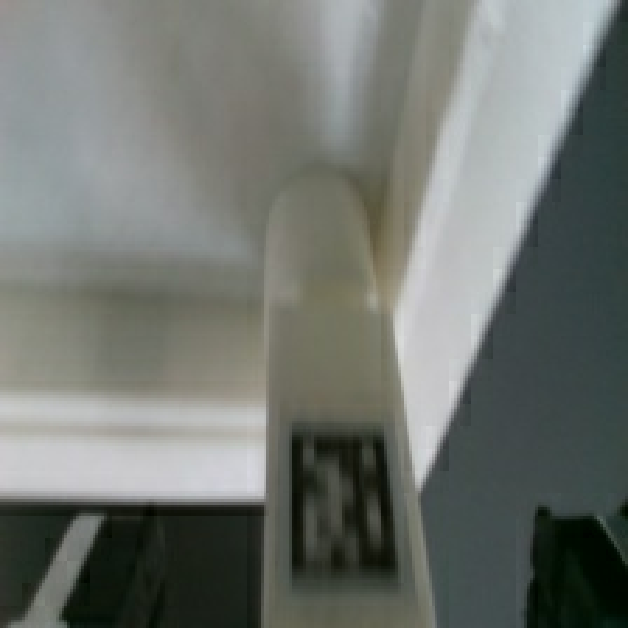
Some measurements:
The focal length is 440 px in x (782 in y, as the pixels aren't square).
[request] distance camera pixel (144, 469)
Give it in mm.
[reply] 142 millimeters
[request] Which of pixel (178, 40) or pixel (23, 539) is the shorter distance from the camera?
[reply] Pixel (178, 40)
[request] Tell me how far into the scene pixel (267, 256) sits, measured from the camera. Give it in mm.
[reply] 130 millimeters
